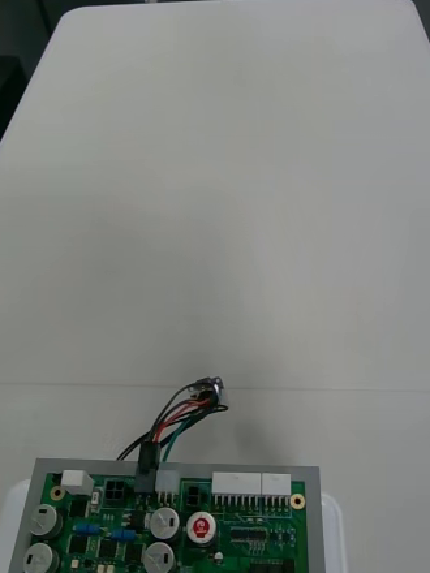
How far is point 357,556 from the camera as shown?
0.436 m

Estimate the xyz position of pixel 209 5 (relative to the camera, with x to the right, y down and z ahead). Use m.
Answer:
(-0.012, -0.589, 1.069)

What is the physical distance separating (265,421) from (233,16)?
85.3 centimetres

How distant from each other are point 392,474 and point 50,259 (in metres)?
0.477

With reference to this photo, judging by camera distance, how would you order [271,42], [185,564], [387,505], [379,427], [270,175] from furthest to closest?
[271,42] → [270,175] → [379,427] → [387,505] → [185,564]

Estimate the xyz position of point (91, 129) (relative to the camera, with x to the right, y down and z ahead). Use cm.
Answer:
(-20.0, -25.5, 83.4)

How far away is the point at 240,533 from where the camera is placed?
315mm

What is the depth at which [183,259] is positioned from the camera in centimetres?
65.3

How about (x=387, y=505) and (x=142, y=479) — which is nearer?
(x=142, y=479)

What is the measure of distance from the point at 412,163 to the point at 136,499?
60.8 centimetres

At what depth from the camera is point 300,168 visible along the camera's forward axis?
73.8cm

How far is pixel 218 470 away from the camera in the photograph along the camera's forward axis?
1.096 ft

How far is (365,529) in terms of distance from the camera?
1.474 feet

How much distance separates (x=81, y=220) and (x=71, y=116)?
25.2cm

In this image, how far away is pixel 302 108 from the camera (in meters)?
0.824

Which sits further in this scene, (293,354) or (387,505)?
(293,354)

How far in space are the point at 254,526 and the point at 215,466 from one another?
0.044m

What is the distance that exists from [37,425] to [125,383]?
0.099m

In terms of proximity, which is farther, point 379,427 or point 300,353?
point 300,353

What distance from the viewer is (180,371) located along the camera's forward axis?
0.558 metres

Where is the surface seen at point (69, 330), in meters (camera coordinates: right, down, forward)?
(-0.170, 0.051, 0.602)

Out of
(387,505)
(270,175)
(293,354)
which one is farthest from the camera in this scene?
(270,175)

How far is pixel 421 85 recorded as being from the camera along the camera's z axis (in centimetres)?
84.2
